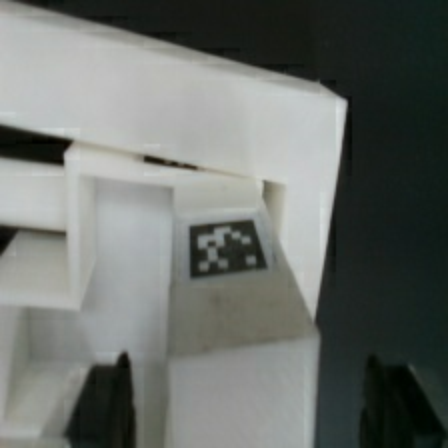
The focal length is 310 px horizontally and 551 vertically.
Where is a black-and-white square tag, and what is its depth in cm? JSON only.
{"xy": [223, 249], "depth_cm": 8.6}
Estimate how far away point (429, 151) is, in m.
0.16
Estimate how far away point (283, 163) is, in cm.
11.7
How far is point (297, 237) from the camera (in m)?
0.12
